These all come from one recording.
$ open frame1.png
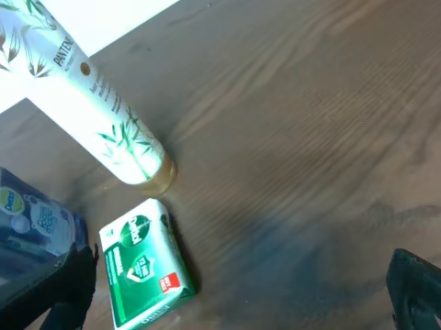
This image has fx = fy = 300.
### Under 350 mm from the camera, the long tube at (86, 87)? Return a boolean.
True

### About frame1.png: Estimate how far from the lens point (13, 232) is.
Point (13, 232) sits about 217 mm away.

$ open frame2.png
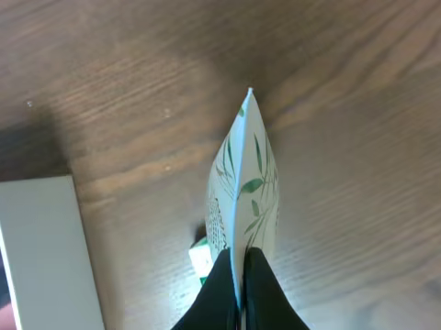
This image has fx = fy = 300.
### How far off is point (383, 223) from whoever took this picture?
Its depth is about 260 mm.

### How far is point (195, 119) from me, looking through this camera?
The depth is 278 mm.

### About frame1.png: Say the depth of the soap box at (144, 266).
Roughly 218 mm.

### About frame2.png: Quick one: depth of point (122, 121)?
The depth is 287 mm.

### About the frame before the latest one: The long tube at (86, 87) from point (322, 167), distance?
roughly 188 mm

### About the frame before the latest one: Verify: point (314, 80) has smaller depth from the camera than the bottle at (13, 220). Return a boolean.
False

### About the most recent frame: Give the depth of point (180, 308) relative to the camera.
Estimated at 284 mm.

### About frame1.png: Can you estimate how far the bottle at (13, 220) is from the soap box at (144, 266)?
Close to 97 mm.

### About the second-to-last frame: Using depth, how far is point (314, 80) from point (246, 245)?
It comes to 186 mm.

